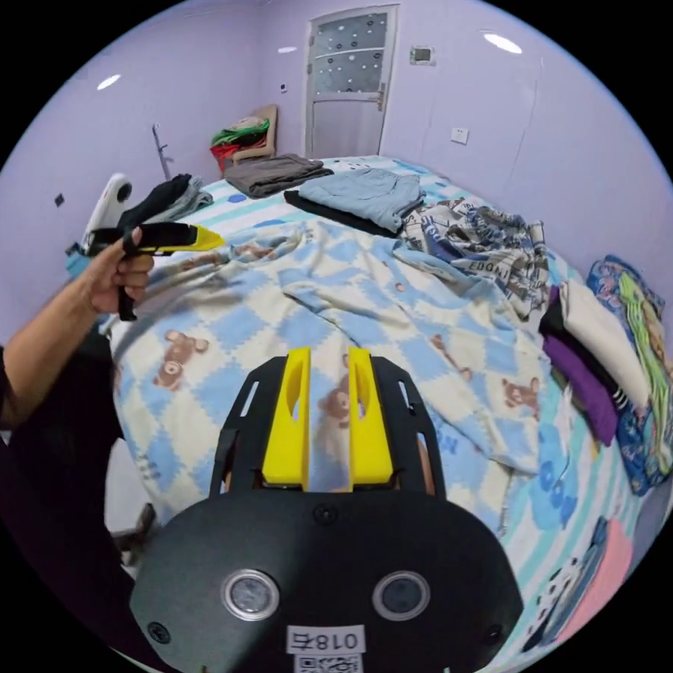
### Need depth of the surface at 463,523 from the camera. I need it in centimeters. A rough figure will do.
4 centimeters.

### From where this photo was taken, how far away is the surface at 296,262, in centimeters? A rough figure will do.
36 centimeters.

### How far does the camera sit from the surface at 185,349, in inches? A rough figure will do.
9 inches.

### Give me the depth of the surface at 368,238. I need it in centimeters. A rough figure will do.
43 centimeters.

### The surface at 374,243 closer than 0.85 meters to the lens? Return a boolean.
True

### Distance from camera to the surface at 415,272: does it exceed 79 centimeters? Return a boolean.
False

